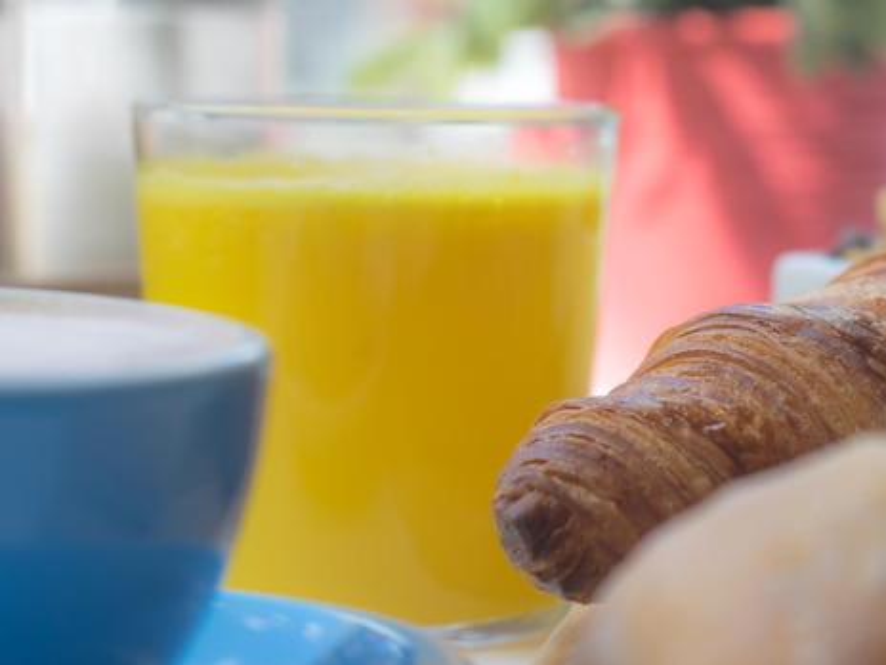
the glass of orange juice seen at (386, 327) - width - 77 millimetres
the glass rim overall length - 84 millimetres
